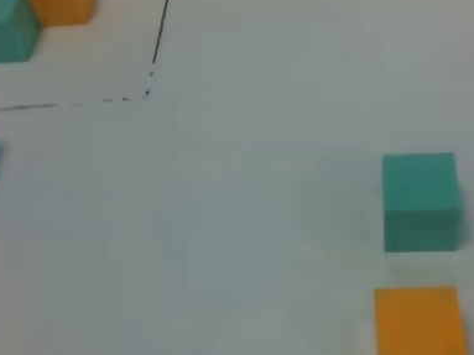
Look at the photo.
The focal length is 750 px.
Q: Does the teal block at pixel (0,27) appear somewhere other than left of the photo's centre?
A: no
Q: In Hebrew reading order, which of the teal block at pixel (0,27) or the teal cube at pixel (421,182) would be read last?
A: the teal block
